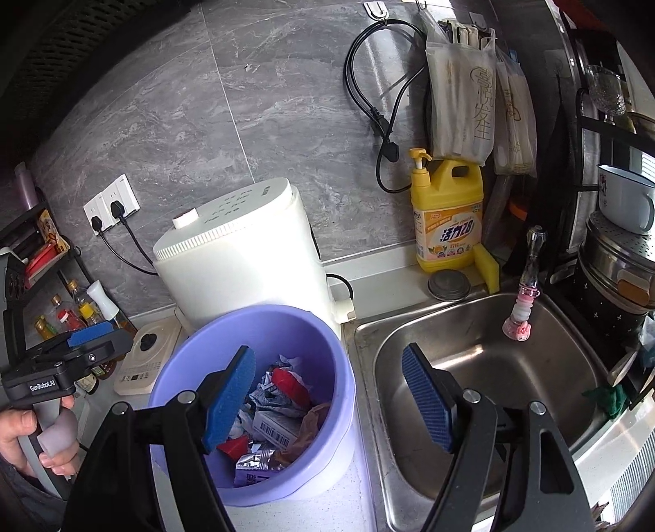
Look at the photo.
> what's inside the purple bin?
there are crumpled wrappers and other bits of rubbish in it.
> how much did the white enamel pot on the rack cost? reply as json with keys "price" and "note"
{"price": null, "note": "can't tell the price from the photo"}
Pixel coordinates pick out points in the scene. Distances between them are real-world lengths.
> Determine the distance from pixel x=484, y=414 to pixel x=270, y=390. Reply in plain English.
The actual distance between pixel x=484, y=414 and pixel x=270, y=390 is close to 21.0 centimeters.
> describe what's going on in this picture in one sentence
a gripper with blue pads is held over a kitchen counter with a purple bin of crumpled wrappers, a white appliance and a metal sink, against a grey tiled wall.
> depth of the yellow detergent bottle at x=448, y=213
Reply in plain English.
The distance between the lens and the yellow detergent bottle at x=448, y=213 is 39.0 centimeters.
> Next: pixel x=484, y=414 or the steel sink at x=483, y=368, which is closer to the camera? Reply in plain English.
Between pixel x=484, y=414 and the steel sink at x=483, y=368, the one that comes first in depth is pixel x=484, y=414.
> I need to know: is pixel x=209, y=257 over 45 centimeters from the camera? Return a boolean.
false
